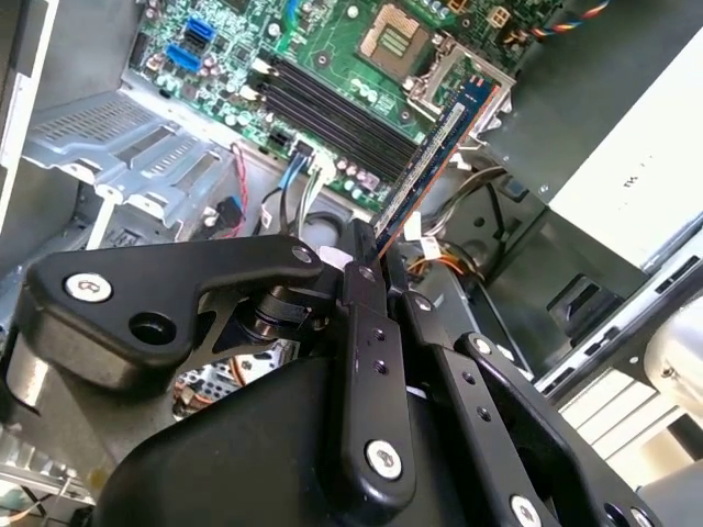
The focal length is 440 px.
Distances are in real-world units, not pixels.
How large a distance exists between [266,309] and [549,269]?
0.304 m

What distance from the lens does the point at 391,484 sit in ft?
0.198

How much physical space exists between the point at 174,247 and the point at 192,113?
0.292 m

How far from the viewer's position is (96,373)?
0.209 ft

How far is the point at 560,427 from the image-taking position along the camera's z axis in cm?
9.5

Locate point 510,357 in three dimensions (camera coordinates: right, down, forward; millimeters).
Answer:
(107, 63, 290)

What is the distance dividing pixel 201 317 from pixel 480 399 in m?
0.058

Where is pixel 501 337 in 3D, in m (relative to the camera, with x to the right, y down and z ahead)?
(0.108, 0.054, 0.309)

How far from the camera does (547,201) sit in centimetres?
23.0

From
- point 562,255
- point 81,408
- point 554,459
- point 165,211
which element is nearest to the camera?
point 81,408

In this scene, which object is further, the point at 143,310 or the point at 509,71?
the point at 509,71

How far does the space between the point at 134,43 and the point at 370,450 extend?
13.32 inches

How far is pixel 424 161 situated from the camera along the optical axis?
0.137 meters

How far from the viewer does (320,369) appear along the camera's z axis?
0.276 ft

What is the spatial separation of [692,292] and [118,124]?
0.363 meters

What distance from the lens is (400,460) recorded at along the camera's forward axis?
0.065m

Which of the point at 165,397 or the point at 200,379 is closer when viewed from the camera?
the point at 165,397

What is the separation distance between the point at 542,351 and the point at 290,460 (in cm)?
27.3

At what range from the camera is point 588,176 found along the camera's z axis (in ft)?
0.722

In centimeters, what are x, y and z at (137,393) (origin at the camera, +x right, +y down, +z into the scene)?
(-3.2, 2.0, 6.6)

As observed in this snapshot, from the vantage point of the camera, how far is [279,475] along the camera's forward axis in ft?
0.201

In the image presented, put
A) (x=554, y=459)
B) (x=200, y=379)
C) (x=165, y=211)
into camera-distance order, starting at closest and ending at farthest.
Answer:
(x=554, y=459)
(x=165, y=211)
(x=200, y=379)

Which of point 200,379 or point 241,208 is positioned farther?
point 241,208
